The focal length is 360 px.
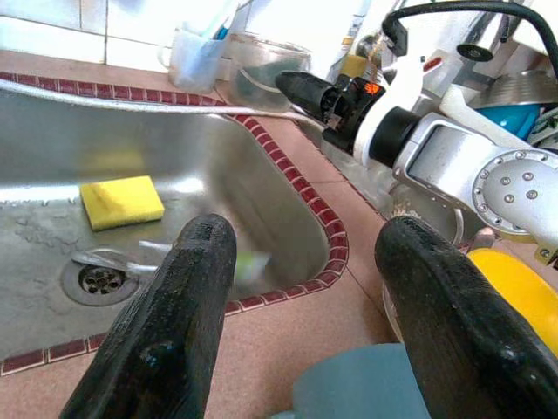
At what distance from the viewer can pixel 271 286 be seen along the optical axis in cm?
44.7

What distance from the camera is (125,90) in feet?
1.438

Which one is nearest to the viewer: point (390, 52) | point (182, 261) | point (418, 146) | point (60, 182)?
point (182, 261)

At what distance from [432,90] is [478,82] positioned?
0.415ft

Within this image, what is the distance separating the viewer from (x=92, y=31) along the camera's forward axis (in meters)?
0.444

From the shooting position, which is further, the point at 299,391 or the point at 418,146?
the point at 418,146

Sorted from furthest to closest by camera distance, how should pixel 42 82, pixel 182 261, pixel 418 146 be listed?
pixel 42 82 → pixel 418 146 → pixel 182 261

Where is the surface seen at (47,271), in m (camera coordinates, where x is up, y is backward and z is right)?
(-0.072, -0.389, -0.263)

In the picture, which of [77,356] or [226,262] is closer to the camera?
[226,262]

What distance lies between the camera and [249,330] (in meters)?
0.238

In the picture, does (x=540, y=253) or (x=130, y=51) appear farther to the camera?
(x=130, y=51)

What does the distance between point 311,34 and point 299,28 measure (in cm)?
2.6

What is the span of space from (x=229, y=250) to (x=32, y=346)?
340mm

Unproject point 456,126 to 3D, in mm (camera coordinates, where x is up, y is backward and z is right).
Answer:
(58, -250, 127)

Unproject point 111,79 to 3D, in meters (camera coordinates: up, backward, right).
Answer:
(0.163, -0.445, -0.218)

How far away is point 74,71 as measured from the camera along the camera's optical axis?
42.9 centimetres

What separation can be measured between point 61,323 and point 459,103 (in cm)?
79.3

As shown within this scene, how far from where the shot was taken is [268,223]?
459mm

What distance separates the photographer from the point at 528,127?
735 mm

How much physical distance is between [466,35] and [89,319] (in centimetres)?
59.3

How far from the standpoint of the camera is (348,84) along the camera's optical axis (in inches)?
11.42

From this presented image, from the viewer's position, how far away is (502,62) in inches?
30.04

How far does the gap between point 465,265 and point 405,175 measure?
0.207 meters
